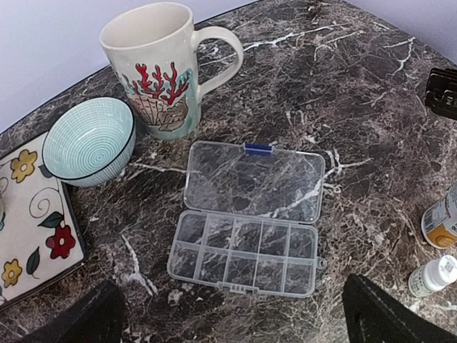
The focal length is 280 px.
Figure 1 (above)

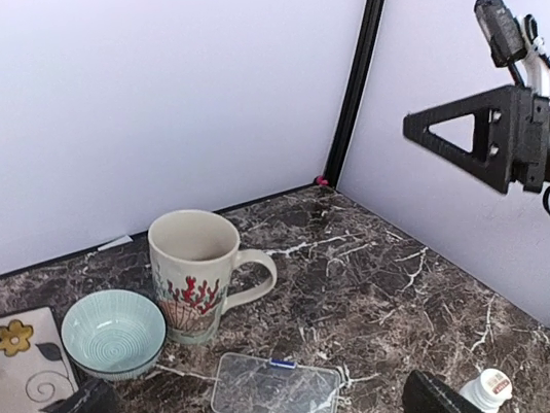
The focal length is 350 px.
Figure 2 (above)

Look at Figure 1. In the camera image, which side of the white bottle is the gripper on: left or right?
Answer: left
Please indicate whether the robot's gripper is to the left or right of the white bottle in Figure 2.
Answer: left
